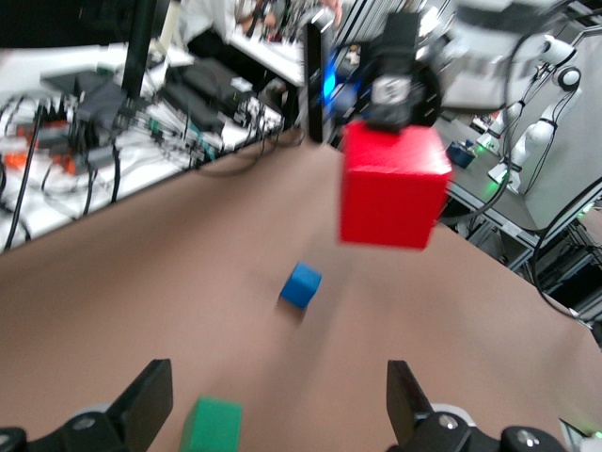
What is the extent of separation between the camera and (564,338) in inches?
41.69

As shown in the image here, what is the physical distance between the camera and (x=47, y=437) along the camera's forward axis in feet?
0.346

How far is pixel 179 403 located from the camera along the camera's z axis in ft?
1.390

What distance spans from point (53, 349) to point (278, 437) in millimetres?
281

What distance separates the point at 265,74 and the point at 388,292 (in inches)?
76.00

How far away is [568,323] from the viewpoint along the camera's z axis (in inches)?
45.70

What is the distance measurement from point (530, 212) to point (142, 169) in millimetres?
2317

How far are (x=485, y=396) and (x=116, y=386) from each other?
646 millimetres

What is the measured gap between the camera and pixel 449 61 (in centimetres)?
35.2

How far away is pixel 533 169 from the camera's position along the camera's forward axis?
2433 mm

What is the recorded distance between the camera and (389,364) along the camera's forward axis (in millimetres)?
146

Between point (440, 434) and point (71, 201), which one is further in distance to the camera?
point (71, 201)

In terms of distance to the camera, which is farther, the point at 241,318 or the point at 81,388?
the point at 241,318

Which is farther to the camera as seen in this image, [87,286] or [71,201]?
[71,201]

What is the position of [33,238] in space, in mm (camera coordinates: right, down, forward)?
(-373, 12, 497)

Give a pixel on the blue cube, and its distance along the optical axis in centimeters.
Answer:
[301, 285], 61.3 centimeters

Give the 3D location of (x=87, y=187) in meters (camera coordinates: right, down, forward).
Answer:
(-0.362, -0.071, 0.606)

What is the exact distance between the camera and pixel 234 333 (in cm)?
53.4
